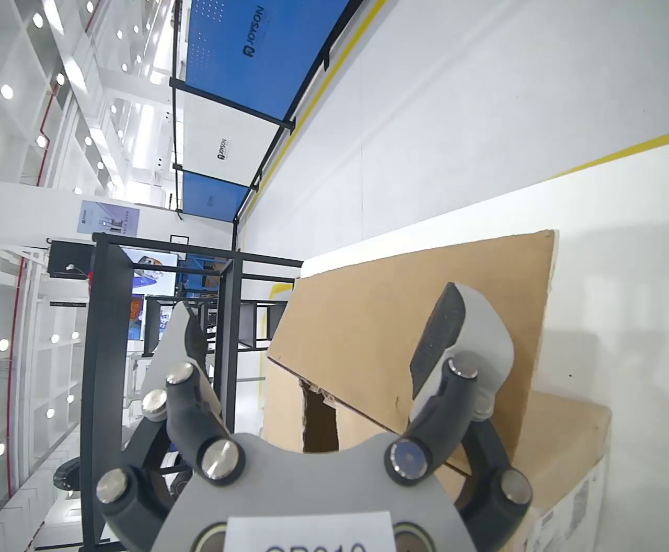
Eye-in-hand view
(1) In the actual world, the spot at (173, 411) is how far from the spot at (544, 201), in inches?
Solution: around 11.1in
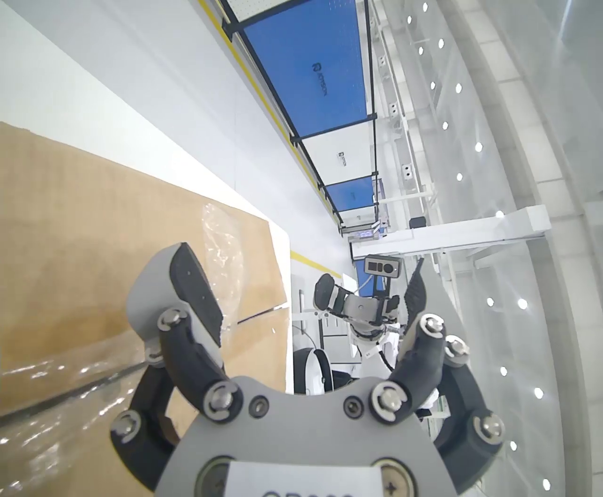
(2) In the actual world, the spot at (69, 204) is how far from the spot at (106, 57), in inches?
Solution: around 51.6in
